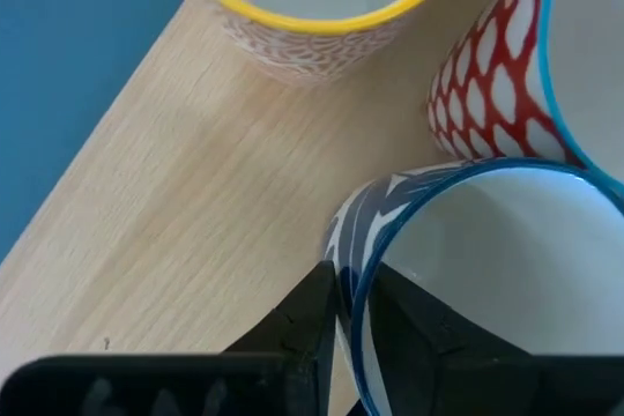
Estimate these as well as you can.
The lateral move that lines the hand up with the yellow-rimmed mug at column 306, row 38 is 1.3 centimetres to the left.
Per the wrist feed, pointing the jaws at the yellow-rimmed mug at column 306, row 38 needs a move up.
Depth-wise, along the approach, the yellow-rimmed mug at column 306, row 38 lies in front of the fingers by 0.8 centimetres.
